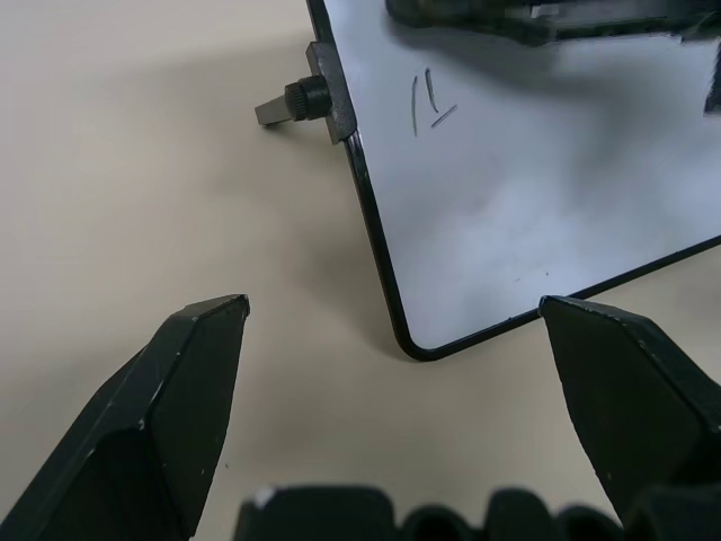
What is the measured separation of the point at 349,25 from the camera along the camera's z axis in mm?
156

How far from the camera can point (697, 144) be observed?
20.9 cm

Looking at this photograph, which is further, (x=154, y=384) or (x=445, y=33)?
(x=445, y=33)

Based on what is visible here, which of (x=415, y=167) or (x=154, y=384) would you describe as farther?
(x=415, y=167)

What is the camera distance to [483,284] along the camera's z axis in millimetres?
184

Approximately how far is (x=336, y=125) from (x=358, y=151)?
12mm

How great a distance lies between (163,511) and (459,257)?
0.459 feet

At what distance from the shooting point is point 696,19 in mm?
137

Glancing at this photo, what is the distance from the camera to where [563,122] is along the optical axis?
0.185 meters

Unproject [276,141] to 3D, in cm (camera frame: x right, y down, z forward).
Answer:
(-4.7, -7.4, 24.9)

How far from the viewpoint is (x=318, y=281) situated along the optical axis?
205 mm

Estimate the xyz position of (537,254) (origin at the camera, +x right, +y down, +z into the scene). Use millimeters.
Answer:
(76, -8, 190)

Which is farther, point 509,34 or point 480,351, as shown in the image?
point 480,351

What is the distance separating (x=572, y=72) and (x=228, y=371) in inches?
7.13

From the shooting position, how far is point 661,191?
0.206 m

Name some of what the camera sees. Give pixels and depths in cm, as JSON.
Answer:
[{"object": "drawings", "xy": [426, 102], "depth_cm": 16.7}]

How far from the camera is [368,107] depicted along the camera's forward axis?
16.2 centimetres
